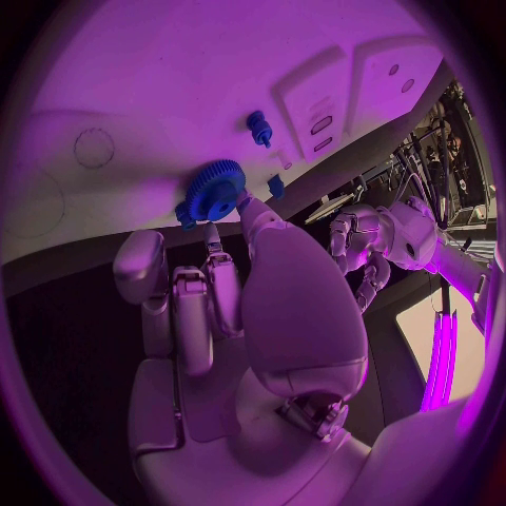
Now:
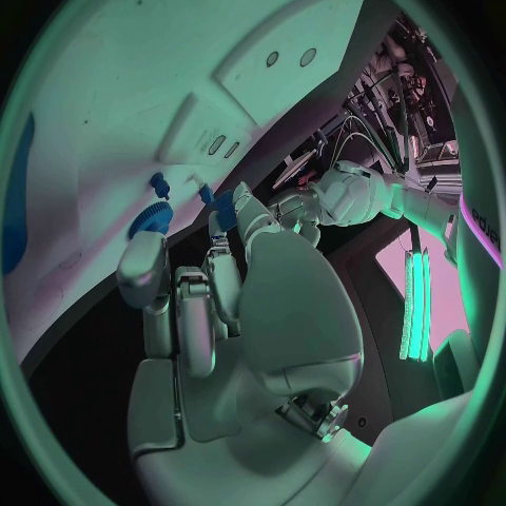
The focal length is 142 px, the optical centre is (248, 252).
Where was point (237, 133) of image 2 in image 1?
[338, 126]
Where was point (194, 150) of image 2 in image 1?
[308, 112]
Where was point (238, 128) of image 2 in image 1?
[341, 120]
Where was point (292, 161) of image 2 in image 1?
[328, 201]
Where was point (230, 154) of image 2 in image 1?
[319, 148]
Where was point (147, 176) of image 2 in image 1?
[251, 104]
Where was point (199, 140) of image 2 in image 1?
[317, 104]
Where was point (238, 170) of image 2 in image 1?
[302, 180]
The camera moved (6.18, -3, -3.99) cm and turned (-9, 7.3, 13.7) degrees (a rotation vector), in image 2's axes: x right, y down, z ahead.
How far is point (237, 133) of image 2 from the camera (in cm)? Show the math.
In image 1: (338, 126)
Lens distortion: too large to triangulate
Depth: about 13.8 cm
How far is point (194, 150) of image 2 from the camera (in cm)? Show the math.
In image 1: (308, 112)
Lens distortion: too large to triangulate
Depth: about 11.1 cm
